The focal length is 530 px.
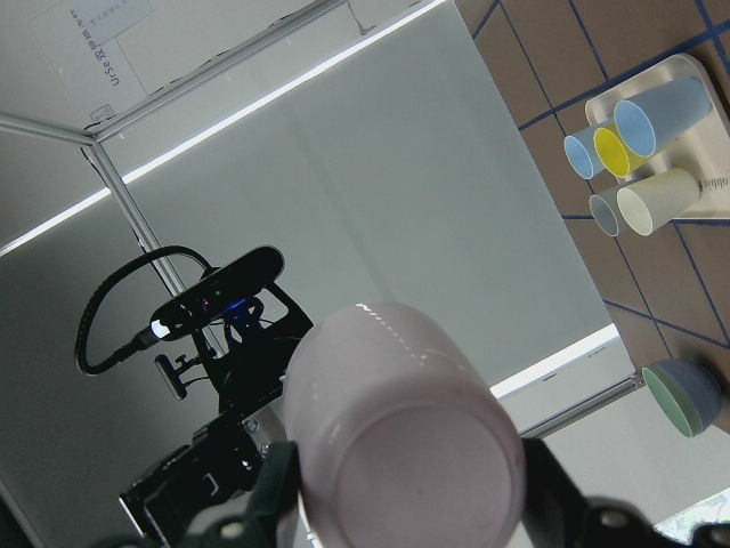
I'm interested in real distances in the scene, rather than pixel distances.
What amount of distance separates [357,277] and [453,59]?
1.082 meters

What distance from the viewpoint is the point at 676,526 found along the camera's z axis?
8.210 ft

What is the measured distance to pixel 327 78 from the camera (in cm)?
240.7

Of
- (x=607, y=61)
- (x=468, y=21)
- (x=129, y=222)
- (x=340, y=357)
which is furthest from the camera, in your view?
(x=129, y=222)

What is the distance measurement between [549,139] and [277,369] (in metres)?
1.007

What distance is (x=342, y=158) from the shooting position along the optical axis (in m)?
2.438

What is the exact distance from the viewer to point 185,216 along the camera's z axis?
8.057 feet

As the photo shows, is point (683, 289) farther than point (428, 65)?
No

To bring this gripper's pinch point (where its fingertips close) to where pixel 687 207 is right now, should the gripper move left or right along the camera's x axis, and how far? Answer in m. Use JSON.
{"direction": "right", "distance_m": 0.436}

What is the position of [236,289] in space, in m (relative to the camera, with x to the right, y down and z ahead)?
(-0.080, 0.009, 0.325)

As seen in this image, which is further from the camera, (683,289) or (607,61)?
(683,289)

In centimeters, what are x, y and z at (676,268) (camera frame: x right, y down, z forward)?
(52.9, -0.9, 90.6)

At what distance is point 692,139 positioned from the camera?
2.257ft

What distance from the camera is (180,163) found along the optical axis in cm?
243.5

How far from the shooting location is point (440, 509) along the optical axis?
5.01 inches

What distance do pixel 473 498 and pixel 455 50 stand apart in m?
2.532

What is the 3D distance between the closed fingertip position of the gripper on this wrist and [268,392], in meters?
0.131

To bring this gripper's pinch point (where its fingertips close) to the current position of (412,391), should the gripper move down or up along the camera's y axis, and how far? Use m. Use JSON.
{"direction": "up", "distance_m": 0.029}

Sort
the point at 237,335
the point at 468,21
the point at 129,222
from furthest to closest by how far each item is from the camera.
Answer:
1. the point at 129,222
2. the point at 468,21
3. the point at 237,335

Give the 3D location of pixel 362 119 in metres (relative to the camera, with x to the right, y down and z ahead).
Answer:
(-0.024, -0.706, 2.424)

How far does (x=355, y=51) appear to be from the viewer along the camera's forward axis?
2.395 metres

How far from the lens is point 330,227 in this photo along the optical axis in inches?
97.10

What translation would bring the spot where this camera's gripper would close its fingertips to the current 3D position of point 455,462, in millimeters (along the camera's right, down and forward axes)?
(9, -12, -32)

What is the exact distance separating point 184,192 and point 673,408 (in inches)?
83.55

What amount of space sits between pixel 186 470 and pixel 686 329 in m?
1.011

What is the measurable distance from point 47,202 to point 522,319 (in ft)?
7.302

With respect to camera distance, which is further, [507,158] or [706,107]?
[507,158]
